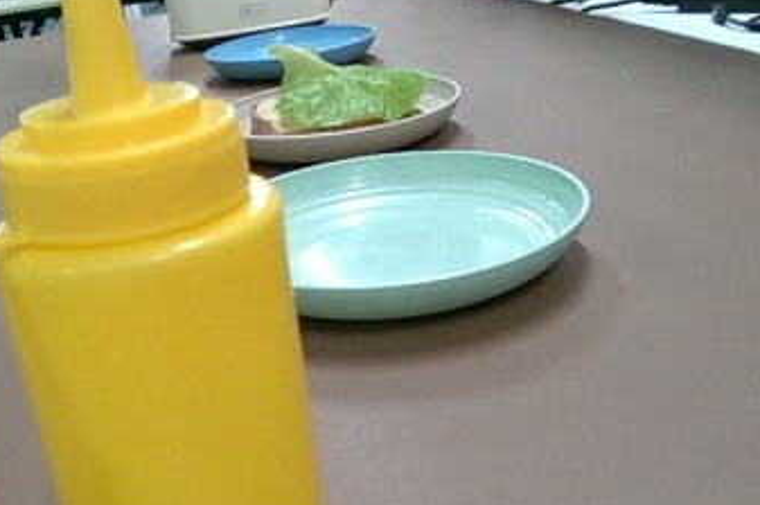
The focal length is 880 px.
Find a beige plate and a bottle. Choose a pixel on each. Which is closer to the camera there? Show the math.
Beige plate: pixel (400, 131), depth ≈ 61.6 cm
Bottle: pixel (145, 289), depth ≈ 11.9 cm
Compare the depths: 11.9 < 61.6
Closer to the camera: bottle
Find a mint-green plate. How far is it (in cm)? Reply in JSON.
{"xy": [431, 231], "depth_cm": 46.4}
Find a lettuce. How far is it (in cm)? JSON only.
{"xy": [325, 95], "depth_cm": 65.1}
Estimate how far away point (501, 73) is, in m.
0.83
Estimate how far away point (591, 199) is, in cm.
49.5
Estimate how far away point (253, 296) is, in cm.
12.8
